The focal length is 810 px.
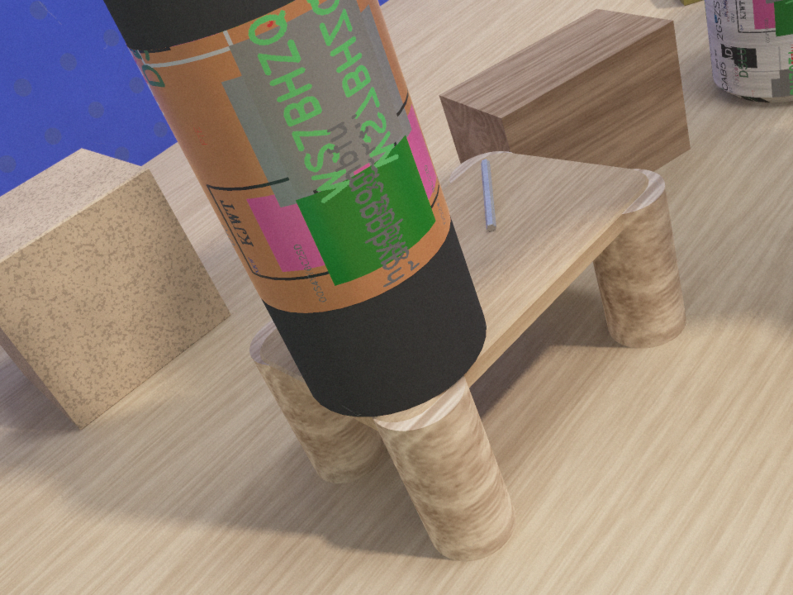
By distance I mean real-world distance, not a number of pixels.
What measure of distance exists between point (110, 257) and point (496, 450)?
0.20 meters

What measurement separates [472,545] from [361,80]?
150 mm

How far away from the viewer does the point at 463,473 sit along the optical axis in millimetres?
240

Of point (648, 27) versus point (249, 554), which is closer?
point (249, 554)

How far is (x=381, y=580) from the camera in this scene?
26.7 centimetres

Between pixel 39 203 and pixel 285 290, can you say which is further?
pixel 39 203

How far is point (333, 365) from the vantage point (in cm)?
22.6

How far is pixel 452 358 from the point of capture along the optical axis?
0.23 metres

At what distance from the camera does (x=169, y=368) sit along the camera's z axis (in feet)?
1.34

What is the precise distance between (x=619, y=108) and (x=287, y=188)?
23.9 cm

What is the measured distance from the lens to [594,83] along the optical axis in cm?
36.9

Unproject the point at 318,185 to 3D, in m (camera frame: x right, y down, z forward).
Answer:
(-0.018, -0.026, 0.191)

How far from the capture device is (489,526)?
10.03 inches

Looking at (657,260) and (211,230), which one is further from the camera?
(211,230)

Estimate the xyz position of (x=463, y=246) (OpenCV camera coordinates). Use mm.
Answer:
(24, -18, 291)

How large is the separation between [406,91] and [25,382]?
33.1 centimetres

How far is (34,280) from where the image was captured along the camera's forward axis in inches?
14.11
